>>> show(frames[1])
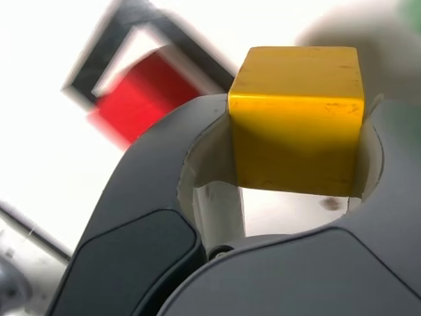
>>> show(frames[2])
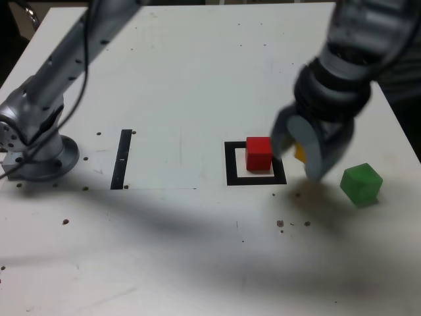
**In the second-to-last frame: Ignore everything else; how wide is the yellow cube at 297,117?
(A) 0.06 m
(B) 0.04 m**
(B)

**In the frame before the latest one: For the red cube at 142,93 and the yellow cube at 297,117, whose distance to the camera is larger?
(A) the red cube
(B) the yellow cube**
(A)

